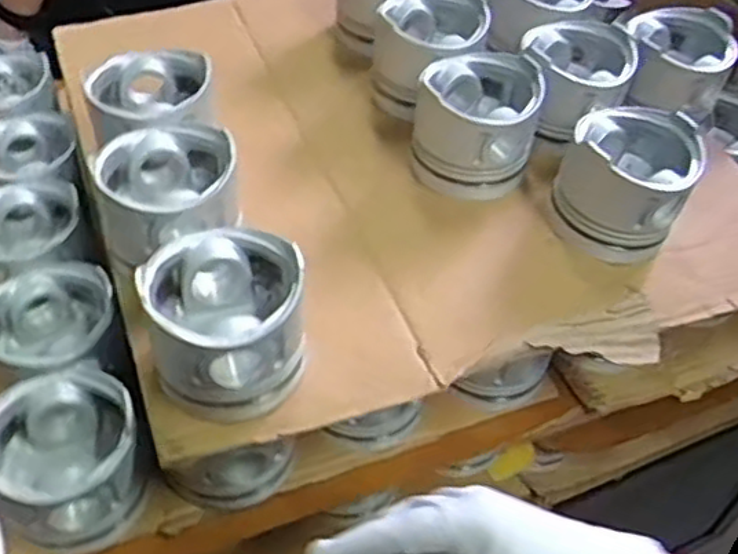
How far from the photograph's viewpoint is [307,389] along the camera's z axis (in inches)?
22.64

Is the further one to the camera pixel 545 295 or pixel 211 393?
pixel 545 295

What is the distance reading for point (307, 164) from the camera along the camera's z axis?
729 millimetres

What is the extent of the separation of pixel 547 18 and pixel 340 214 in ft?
0.976

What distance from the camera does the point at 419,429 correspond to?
0.674 metres

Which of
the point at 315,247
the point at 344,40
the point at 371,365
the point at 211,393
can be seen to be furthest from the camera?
the point at 344,40

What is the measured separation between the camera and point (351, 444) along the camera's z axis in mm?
653

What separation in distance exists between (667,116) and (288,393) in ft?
1.260

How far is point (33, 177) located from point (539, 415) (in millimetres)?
494

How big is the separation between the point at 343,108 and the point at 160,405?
35.8cm

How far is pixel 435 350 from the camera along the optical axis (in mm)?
609

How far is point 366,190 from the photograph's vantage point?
2.378 feet

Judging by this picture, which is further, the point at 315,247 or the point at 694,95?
the point at 694,95

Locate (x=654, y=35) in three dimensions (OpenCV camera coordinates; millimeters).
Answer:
(276, -233, 804)

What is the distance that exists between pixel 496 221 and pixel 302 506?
0.279 m

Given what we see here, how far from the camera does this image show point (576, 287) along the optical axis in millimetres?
663

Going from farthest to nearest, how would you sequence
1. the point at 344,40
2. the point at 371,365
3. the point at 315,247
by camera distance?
the point at 344,40 > the point at 315,247 > the point at 371,365

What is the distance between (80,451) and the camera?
612mm

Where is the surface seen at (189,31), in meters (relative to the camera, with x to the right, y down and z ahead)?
(-0.194, -0.265, 0.897)

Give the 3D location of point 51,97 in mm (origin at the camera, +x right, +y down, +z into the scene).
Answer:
(-337, -191, 884)

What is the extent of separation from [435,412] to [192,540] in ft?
0.694

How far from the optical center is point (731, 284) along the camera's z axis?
2.272ft
